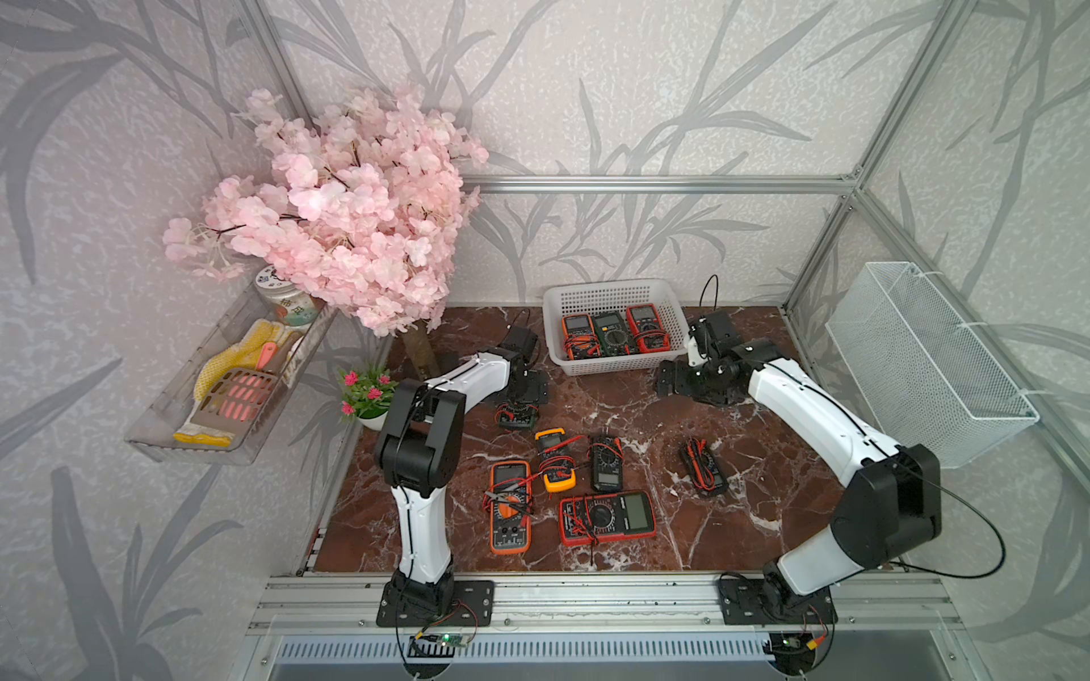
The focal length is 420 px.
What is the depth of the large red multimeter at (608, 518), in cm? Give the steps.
Edge pixels: (559, 522), (656, 514)
Actual size ≈ 19.3 cm
Size in the image = √((656 − 559)² + (522 − 514)²) = 97 px
Distance = focal length × actual size / size in the image = 420 × 19.3 / 97 = 83.6 cm
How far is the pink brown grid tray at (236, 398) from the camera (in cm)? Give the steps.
Edge pixels: (211, 386), (261, 411)
Actual size ≈ 7.9 cm
Size in the image = √((261 − 211)² + (411 − 386)²) = 56 px
Distance = focal length × actual size / size in the image = 420 × 7.9 / 56 = 59.2 cm
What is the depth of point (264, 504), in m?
0.770
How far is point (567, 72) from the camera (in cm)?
81.1
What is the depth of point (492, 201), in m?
1.017
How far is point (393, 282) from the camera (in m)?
0.625
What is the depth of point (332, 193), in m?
0.485
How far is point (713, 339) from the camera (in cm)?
68.1
